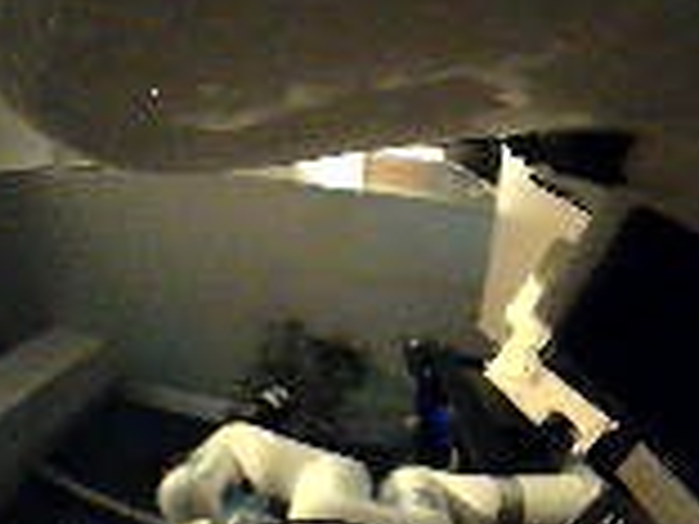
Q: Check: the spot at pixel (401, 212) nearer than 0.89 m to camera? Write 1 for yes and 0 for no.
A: 0
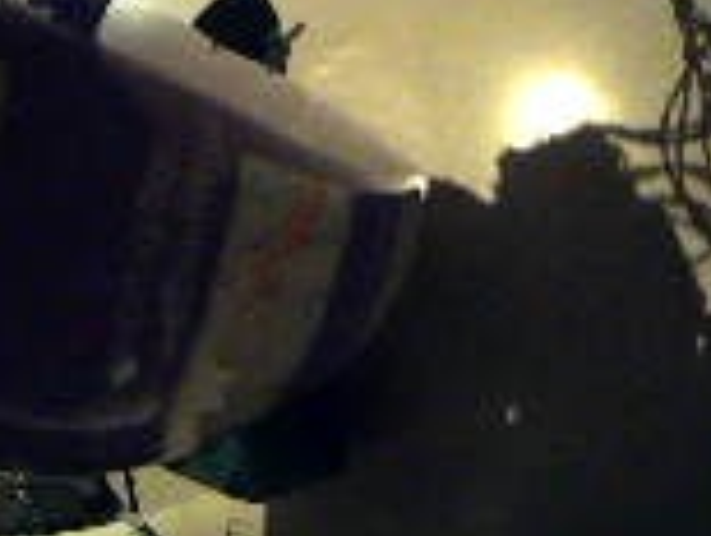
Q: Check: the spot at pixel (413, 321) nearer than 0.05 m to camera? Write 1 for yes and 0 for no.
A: 0
